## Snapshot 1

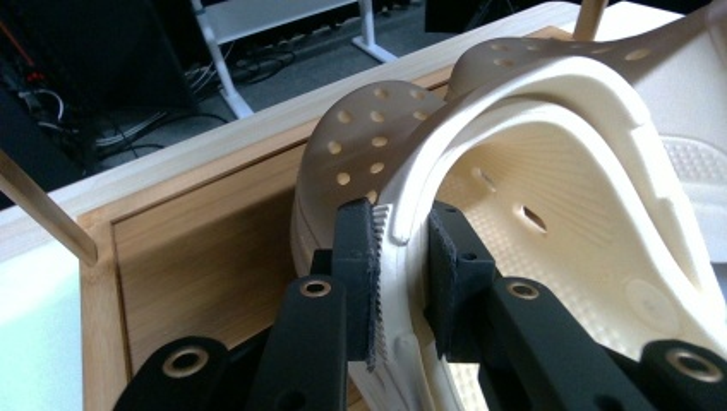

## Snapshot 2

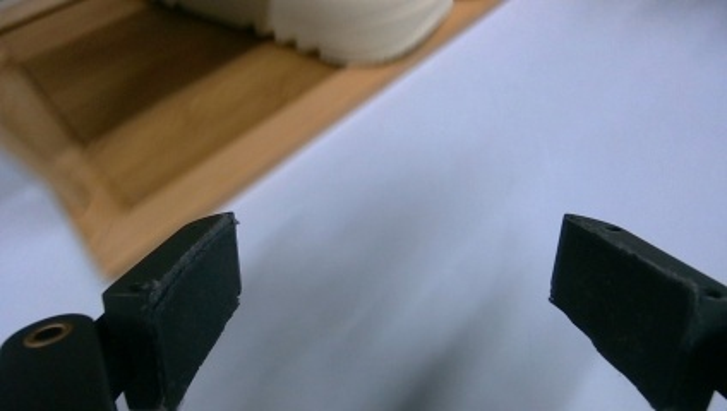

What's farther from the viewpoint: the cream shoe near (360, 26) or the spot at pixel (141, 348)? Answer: cream shoe near (360, 26)
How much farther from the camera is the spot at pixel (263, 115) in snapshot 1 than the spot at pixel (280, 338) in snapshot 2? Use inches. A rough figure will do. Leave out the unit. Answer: 8
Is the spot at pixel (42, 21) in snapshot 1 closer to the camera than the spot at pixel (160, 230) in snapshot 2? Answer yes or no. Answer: No
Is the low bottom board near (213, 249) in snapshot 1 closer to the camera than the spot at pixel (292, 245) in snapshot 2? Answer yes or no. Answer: No
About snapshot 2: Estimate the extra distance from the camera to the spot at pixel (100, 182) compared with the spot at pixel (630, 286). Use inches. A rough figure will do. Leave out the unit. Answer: 4
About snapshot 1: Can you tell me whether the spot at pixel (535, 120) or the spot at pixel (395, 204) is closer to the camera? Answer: spot at pixel (395, 204)
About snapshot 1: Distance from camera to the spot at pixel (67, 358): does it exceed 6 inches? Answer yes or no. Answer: Yes
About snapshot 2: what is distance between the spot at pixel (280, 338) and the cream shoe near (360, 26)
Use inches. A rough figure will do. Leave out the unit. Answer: 6
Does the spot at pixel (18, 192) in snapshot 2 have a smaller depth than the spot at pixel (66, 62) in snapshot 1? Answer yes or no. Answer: Yes
